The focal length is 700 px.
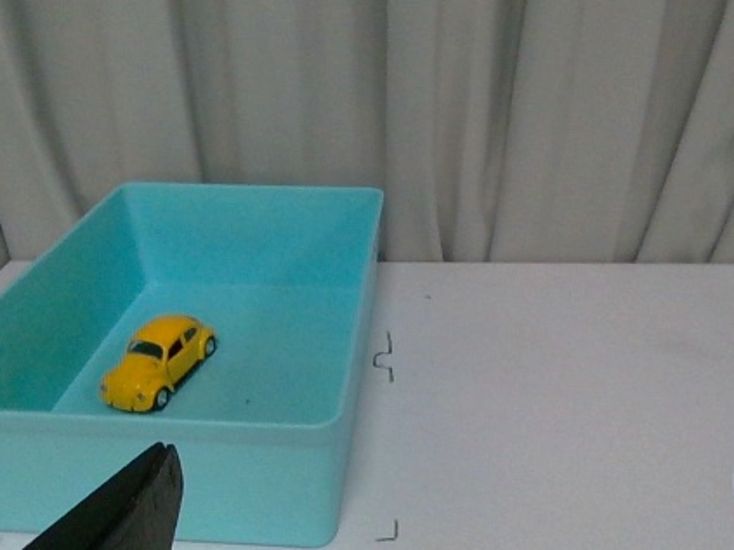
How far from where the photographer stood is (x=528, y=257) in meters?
0.636

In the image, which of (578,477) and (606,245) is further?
(606,245)

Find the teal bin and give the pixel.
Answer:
(264, 477)

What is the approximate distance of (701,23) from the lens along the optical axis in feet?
1.766

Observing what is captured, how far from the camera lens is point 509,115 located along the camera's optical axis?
573mm

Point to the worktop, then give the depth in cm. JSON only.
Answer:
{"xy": [630, 450], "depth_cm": 46.5}

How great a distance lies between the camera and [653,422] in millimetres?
495

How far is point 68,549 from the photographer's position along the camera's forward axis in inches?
2.99

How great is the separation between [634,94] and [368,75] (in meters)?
0.212

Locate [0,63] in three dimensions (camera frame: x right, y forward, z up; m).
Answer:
(-0.281, 0.544, 0.163)

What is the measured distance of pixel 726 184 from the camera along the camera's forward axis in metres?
0.596

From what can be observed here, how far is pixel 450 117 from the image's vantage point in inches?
22.53

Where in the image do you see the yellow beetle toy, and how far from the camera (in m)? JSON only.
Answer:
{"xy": [157, 363], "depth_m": 0.482}

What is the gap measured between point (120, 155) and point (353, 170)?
0.648ft

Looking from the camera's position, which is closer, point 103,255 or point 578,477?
point 578,477

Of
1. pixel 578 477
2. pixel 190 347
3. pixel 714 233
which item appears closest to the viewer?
pixel 578 477

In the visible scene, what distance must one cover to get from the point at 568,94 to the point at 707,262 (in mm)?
221

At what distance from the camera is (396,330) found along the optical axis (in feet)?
2.027

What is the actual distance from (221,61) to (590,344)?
39.2 centimetres

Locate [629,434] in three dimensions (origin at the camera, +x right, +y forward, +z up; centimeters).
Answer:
(18.6, 48.1, -11.3)
